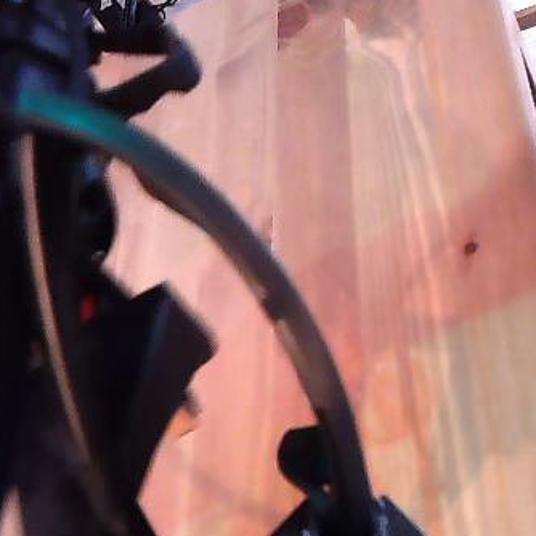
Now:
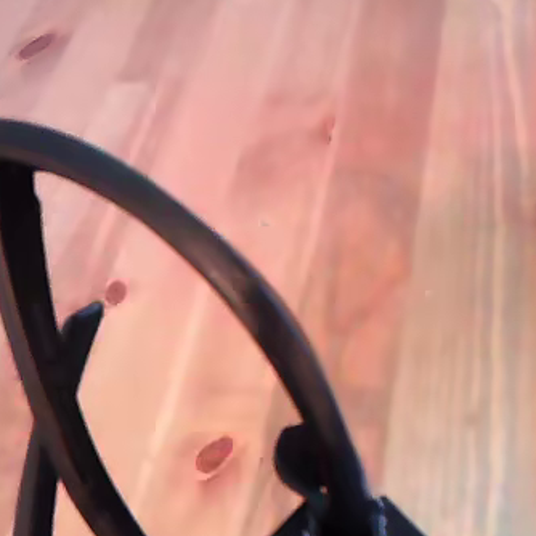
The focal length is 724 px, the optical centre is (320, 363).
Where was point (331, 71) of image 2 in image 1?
[261, 174]
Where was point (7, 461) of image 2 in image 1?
out of view
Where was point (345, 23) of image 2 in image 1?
[265, 123]
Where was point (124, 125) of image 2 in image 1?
hidden
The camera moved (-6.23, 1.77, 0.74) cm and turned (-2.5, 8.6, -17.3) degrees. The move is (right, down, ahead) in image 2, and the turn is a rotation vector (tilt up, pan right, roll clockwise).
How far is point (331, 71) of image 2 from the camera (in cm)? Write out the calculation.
In image 1: (261, 174)
Lens distortion: small
With the camera's turn undone = (261, 174) rotated by (2.5, -8.6, 17.3) degrees = (216, 111)
Disparity in x = 216 − 331 = -115 px
Pixels from centre = 216 − 320 = -104 px
Depth = (focal length × move right − pixels from centre × move ahead) / disparity = (724 × (-6.23) − (-104) × 0.74) / (-115) = (-4510.52 − (-76.96)) / (-115) = -4433.56 / (-115) = 38.6 cm
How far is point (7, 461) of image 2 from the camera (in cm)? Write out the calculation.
In image 1: out of view, so can't triangulate
Estimated depth ≈ 29.6 cm
